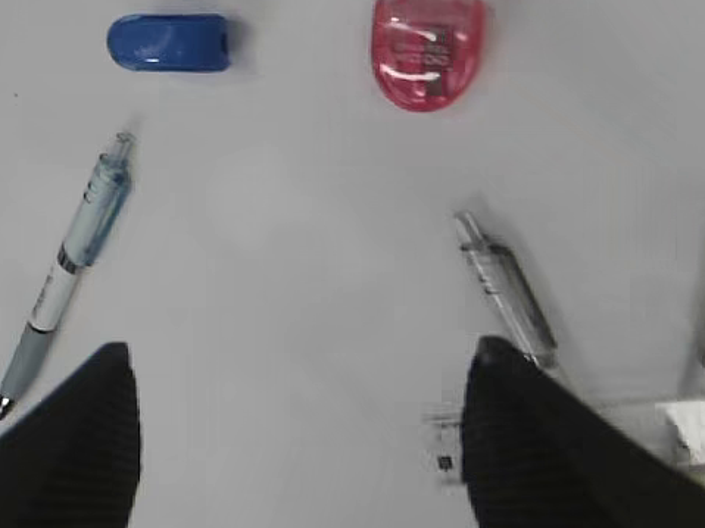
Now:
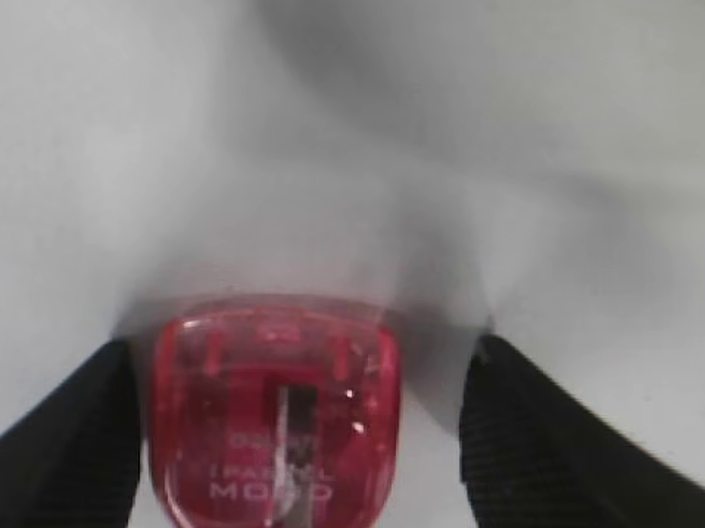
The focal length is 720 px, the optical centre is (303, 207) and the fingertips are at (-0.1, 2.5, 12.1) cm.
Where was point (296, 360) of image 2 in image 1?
[438, 7]
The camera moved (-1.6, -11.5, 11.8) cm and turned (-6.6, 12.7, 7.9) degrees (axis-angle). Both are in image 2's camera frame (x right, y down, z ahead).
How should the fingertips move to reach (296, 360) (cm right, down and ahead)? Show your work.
Same point in image 1: (438, 7)
Lens distortion: small
With the camera's turn undone = (438, 7) rotated by (6.6, -12.7, -7.9) degrees = (244, -89)
Disparity in y = -89 - 360 = -449 px
Pixels from centre = -89 - 207 = -296 px
Depth = (focal length * move down - pixels from centre * move ahead) / disparity = (720 * (-11.5) - (-296) * 11.8) / (-449) = (-8280 - (-3492.8)) / (-449) = -4787.2 / (-449) = 10.7 cm
Right of the camera = (x - centre x) * depth / focal length = (296 - 303) * 10.7 / 720 = -0.1 cm
Down from the camera = (y - centre y) * depth / focal length = (360 - 207) * 10.7 / 720 = 2.3 cm
Offset = (right, down, depth) - fingertips = (-0.1, 2.3, 10.7) - (-0.1, 2.5, 12.1) = (0.0, -0.2, -1.4) cm
Between the fingers? yes
